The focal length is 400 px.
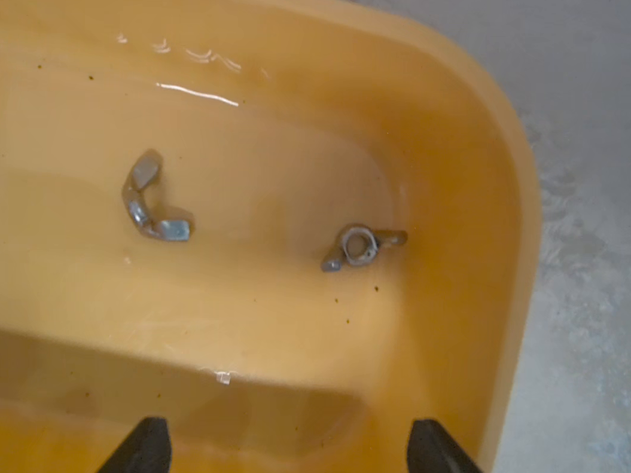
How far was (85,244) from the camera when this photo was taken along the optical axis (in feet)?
0.52

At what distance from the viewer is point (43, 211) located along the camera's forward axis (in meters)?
0.15

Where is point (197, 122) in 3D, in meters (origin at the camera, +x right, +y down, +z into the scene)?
(-0.048, -0.043, 0.159)

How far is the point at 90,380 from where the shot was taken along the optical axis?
0.16 meters

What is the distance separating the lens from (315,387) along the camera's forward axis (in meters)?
0.17

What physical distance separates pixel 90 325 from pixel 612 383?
229mm

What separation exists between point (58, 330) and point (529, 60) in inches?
8.76

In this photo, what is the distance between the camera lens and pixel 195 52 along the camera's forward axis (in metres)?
0.14

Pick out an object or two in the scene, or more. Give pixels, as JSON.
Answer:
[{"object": "storage box", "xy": [510, 185]}]

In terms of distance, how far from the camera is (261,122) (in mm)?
162

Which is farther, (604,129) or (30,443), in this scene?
(604,129)

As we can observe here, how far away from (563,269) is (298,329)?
11.9cm

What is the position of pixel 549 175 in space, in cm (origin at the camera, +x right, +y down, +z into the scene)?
(10.0, -2.5, 18.1)

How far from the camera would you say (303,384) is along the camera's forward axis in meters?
0.17

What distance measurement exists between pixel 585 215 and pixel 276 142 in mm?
138

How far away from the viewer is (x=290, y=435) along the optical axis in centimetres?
17.4

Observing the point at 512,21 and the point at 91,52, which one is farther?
the point at 512,21

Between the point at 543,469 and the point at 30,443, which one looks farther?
the point at 543,469
